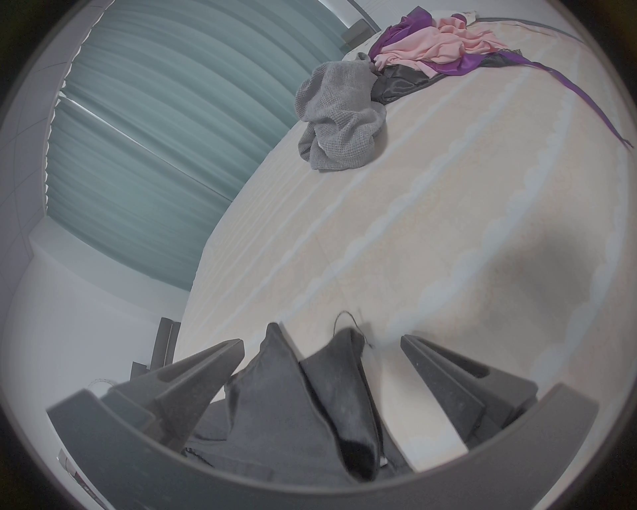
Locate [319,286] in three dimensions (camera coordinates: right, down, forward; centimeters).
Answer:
(0.2, 3.1, 16.9)

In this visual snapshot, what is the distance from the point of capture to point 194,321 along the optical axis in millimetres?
518

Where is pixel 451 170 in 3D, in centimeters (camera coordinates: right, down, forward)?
(11.4, -7.1, 11.5)

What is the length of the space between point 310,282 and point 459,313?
13.6cm

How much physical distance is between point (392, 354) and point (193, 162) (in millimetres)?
1674

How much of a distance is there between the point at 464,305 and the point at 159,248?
238.3 centimetres

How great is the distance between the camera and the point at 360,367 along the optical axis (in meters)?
0.104

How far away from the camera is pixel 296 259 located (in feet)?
0.711

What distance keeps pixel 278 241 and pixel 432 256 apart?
0.223 metres

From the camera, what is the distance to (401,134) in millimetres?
177

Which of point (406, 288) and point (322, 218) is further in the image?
point (322, 218)

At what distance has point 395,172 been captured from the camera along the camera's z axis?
0.525ft

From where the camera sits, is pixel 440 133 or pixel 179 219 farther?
pixel 179 219

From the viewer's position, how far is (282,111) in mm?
1041

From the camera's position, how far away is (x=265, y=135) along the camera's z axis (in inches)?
44.51

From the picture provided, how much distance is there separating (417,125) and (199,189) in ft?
5.437

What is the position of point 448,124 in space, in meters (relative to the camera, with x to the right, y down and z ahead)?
(0.142, -0.142, 0.130)

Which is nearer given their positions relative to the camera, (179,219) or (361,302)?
(361,302)

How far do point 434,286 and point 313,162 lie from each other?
0.246 metres

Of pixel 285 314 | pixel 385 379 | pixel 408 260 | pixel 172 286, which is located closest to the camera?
pixel 385 379

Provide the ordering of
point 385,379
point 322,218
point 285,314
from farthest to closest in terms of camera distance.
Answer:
point 322,218, point 285,314, point 385,379

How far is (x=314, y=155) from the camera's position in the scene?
0.854 ft

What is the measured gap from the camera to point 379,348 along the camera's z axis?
0.104m
